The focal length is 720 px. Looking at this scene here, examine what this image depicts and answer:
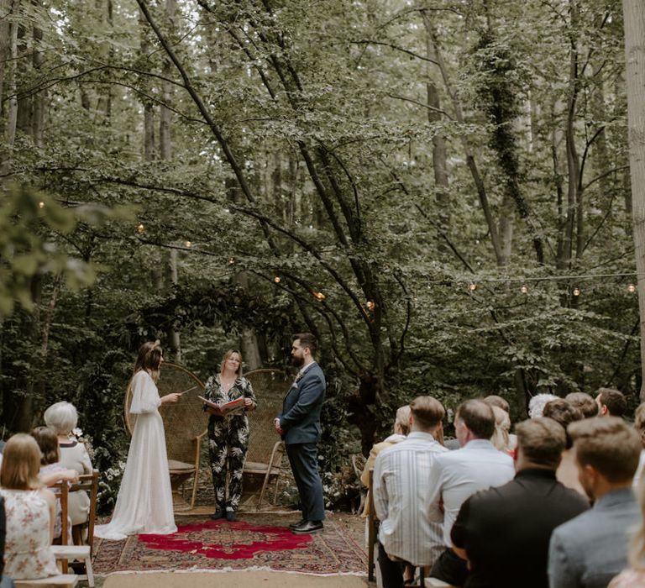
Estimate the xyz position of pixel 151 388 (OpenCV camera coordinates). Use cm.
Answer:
(-158, 88, 672)

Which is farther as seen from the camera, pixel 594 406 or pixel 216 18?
pixel 216 18

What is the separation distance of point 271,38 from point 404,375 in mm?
5003

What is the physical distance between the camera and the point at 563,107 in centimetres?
1438

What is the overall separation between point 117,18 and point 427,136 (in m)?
12.5

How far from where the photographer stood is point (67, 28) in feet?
29.7

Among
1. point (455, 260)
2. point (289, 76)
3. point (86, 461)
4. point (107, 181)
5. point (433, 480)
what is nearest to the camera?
point (433, 480)

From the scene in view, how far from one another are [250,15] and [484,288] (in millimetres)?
4893

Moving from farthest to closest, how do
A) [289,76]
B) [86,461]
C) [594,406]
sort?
1. [289,76]
2. [86,461]
3. [594,406]

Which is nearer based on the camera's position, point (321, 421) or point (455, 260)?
point (321, 421)

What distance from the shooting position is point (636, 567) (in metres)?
1.75

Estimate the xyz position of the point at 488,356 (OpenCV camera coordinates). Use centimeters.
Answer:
(256, 97, 1120)

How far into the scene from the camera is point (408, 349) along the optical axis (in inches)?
421

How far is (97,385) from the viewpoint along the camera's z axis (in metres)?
7.84

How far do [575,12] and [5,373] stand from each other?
1072cm

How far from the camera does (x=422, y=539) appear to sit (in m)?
4.00

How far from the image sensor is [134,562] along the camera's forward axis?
5.55 metres

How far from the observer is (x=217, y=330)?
1480cm

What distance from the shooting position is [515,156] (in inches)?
479

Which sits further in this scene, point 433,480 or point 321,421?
point 321,421

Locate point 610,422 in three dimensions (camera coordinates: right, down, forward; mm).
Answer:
(910, 407, 2287)

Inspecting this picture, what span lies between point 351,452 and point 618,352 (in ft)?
15.7

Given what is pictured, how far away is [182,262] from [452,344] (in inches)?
242
